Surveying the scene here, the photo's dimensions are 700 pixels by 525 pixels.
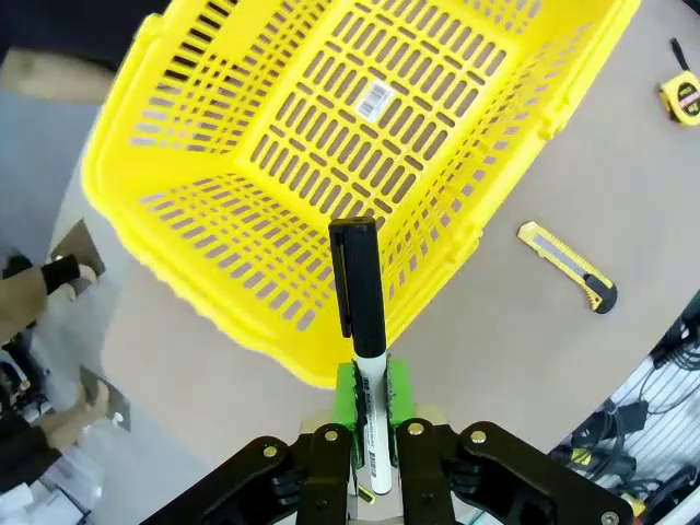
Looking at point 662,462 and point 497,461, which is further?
point 662,462

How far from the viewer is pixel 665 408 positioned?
52.1cm

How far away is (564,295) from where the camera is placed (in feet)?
1.264

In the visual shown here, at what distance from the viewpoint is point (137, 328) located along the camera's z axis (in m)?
0.516

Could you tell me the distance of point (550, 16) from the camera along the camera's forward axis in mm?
244

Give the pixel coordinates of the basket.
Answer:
(219, 252)

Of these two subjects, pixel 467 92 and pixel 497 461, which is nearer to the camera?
pixel 497 461

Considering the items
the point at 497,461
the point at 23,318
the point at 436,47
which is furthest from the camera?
the point at 23,318

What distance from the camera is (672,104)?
0.293 m

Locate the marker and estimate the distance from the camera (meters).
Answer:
(359, 295), 0.126 meters

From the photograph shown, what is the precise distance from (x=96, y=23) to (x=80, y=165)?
1.548 metres

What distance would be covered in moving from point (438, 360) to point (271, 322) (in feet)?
0.786

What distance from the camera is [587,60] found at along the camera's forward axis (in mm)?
169

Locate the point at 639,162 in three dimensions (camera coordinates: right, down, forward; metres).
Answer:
(0.314, -0.109, 0.333)

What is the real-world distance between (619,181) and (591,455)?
0.498 meters

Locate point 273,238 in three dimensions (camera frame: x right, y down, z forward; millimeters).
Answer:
(-64, -22, 344)

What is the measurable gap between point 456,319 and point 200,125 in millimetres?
326

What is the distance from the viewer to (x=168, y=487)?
6.285 feet

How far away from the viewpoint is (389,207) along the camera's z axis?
396 millimetres
